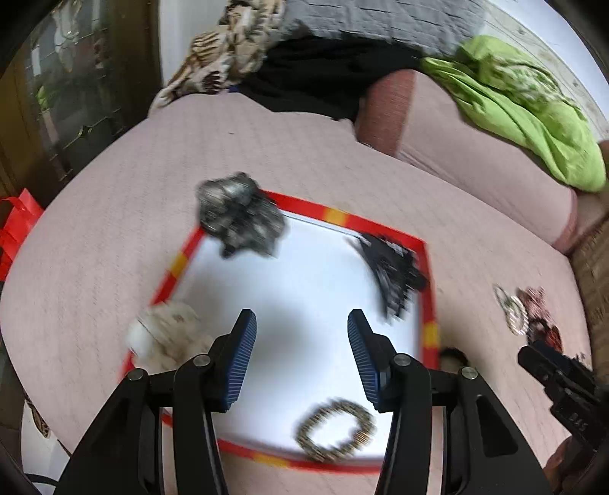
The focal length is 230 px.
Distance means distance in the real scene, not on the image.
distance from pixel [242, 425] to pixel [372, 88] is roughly 642mm
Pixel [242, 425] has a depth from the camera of 152mm.
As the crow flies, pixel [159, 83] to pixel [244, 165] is 837mm.
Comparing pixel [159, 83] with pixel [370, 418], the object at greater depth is pixel [159, 83].
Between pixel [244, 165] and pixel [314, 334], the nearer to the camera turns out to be pixel [314, 334].
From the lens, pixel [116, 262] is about 221mm away.
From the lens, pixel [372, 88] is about 434mm away.
